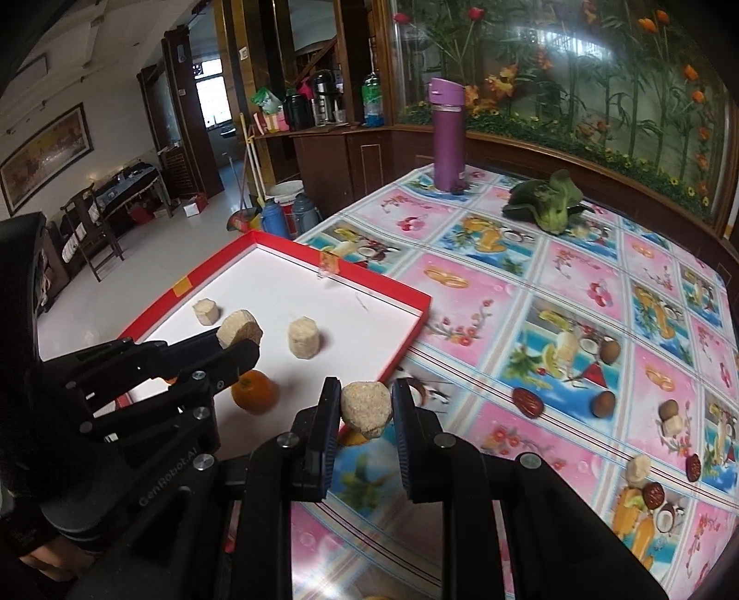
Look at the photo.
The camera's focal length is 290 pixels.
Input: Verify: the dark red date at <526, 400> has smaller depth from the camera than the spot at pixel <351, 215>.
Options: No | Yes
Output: Yes
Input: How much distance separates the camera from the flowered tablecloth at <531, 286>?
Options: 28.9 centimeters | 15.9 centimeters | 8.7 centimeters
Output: 28.9 centimeters
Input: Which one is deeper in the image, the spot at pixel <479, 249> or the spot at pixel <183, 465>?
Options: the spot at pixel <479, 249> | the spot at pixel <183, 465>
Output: the spot at pixel <479, 249>
